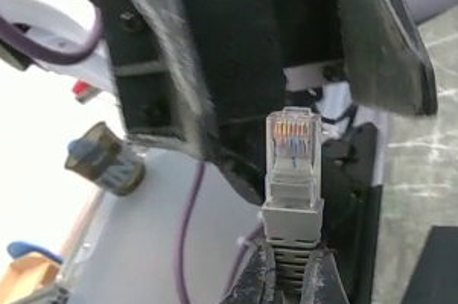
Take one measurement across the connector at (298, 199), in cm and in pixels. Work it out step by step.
True size ≈ 1.3 cm
Edges: (265, 199), (321, 199)
Size in pixels = 321 − 265 = 56 px
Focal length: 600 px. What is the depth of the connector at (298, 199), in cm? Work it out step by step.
Distance from the camera = focal length × true size / size in pixels = 600 × 1.3 / 56 = 13.9 cm
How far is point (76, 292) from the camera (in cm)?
81.6
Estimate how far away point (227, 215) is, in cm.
67.3
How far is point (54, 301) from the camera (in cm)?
80.2
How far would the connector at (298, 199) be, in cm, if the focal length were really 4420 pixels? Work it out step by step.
Distance from the camera = focal length × true size / size in pixels = 4420 × 1.3 / 56 = 102.6 cm
